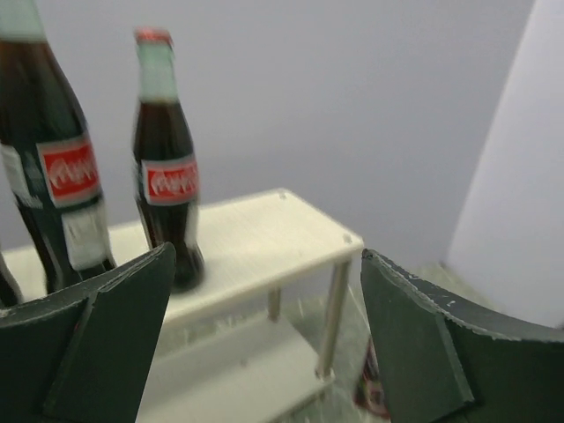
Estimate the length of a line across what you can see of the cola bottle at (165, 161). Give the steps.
True size ≈ 24.2 cm
Endpoints: (157, 29), (173, 292)
Size in pixels = √((173 - 157)² + (292 - 29)²) = 263 px
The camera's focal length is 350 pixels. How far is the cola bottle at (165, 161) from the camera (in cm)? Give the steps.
Distance from the camera = focal length · true size / size in pixels = 350 · 24.2 / 263 = 32.2 cm
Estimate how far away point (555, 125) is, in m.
0.75
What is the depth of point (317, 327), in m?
0.80
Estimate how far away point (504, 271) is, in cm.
89.7
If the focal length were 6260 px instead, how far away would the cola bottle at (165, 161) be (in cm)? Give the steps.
Distance from the camera = focal length · true size / size in pixels = 6260 · 24.2 / 263 = 576.0 cm
